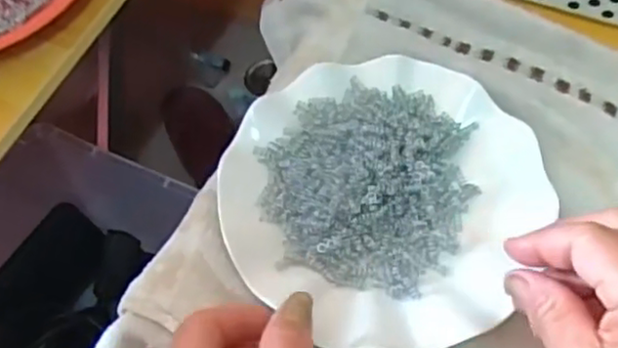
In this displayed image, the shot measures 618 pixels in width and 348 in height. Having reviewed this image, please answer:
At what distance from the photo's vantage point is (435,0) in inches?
18.34

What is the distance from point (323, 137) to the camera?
1.312ft

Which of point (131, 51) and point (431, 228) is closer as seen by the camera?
point (431, 228)

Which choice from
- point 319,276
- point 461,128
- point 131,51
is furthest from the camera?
point 131,51

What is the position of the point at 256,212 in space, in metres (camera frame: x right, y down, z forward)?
(-0.031, 0.022, 0.386)

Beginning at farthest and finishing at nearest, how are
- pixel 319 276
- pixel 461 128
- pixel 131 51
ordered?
1. pixel 131 51
2. pixel 461 128
3. pixel 319 276

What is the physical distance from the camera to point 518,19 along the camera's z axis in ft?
1.497

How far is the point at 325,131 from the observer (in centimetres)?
40.3

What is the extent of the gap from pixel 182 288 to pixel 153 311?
0.020 meters

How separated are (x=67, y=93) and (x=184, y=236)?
1.436ft

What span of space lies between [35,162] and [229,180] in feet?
1.031

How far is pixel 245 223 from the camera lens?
1.244ft

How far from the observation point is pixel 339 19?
0.457m

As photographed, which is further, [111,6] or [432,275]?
[111,6]

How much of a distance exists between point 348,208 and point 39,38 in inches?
9.11

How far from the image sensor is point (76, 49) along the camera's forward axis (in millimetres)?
427

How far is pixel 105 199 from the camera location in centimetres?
68.9

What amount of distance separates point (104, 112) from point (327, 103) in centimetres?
44.2

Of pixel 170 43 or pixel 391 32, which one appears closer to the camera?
pixel 391 32

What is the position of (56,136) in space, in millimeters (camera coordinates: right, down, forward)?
(-238, -35, 619)

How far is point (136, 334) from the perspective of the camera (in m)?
0.374

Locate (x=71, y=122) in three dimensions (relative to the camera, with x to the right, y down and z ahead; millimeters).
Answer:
(-279, -60, 775)

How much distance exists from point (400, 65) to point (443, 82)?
0.029m
